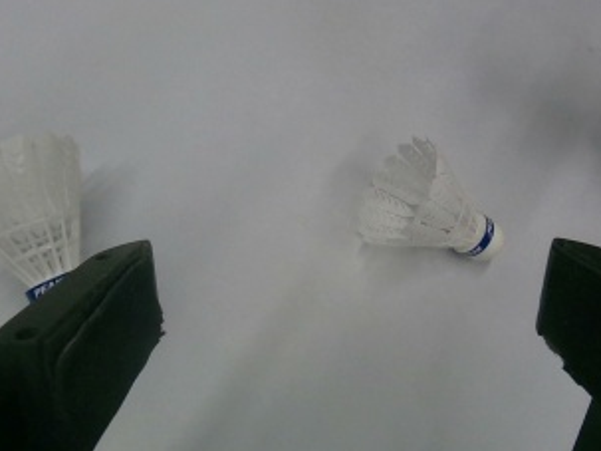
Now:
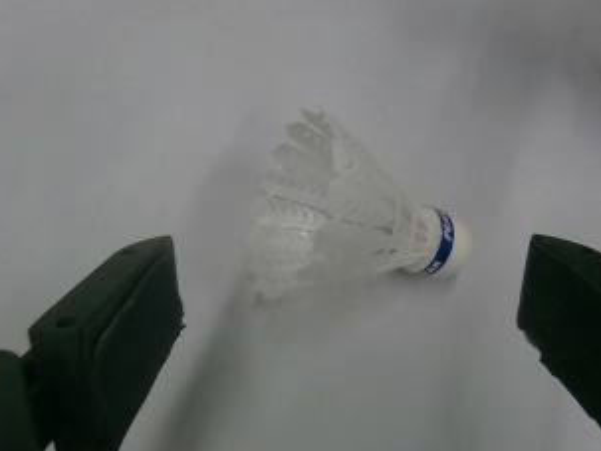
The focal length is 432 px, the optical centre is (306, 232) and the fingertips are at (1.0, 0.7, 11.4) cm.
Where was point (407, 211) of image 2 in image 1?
[468, 209]
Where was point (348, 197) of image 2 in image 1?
[428, 199]
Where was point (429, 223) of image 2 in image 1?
[479, 221]
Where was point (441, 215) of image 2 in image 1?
[487, 219]
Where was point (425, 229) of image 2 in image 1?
[476, 224]
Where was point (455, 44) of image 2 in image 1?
[512, 108]
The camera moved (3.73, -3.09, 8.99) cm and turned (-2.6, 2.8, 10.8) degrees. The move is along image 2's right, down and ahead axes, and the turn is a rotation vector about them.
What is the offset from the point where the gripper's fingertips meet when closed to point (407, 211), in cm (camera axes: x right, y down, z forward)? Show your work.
In image 1: (468, 209)
Lens distortion: small
Without the rotation = (468, 209) rotated by (2.6, -2.8, -10.8) degrees = (436, 162)
Disparity in y = 162 − 211 = -49 px
Pixels from centre = 162 − 232 = -70 px
Depth = (focal length × move down − pixels from centre × move ahead) ÷ disparity = (432 × (-3.09) − (-70) × 8.99) ÷ (-49) = (-1334.88 − (-629.3)) ÷ (-49) = -705.58 ÷ (-49) = 14.4 cm
Right of the camera = (x − centre x) × depth ÷ focal length = (407 − 306) × 14.4 ÷ 432 = 3.4 cm
Down from the camera = (y − centre y) × depth ÷ focal length = (211 − 232) × 14.4 ÷ 432 = -0.7 cm
Offset = (right, down, depth) − fingertips = (3.4, -0.7, 14.4) − (1.0, 0.7, 11.4) = (2.4, -1.4, 3.0) cm
Between the fingers? no
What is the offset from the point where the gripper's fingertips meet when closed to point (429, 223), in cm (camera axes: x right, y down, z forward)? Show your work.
In image 1: (479, 221)
Lens distortion: small
Without the rotation = (479, 221) rotated by (2.6, -2.8, -10.8) degrees = (449, 172)
Disparity in y = 172 − 223 = -51 px
Pixels from centre = 172 − 232 = -60 px
Depth = (focal length × move down − pixels from centre × move ahead) ÷ disparity = (432 × (-3.09) − (-60) × 8.99) ÷ (-51) = (-1334.88 − (-539.4)) ÷ (-51) = -795.48 ÷ (-51) = 15.6 cm
Right of the camera = (x − centre x) × depth ÷ focal length = (429 − 306) × 15.6 ÷ 432 = 4.4 cm
Down from the camera = (y − centre y) × depth ÷ focal length = (223 − 232) × 15.6 ÷ 432 = -0.3 cm
Offset = (right, down, depth) − fingertips = (4.4, -0.3, 15.6) − (1.0, 0.7, 11.4) = (3.4, -1.0, 4.2) cm
Between the fingers? no
